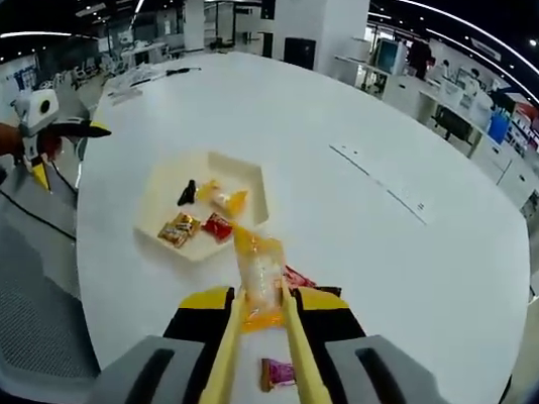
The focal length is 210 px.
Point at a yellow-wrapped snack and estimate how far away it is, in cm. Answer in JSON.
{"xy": [260, 256], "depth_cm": 12.7}
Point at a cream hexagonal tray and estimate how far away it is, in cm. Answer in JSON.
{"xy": [200, 167], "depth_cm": 38.7}
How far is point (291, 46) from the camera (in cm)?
229.4
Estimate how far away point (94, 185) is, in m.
0.356
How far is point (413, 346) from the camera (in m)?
0.179
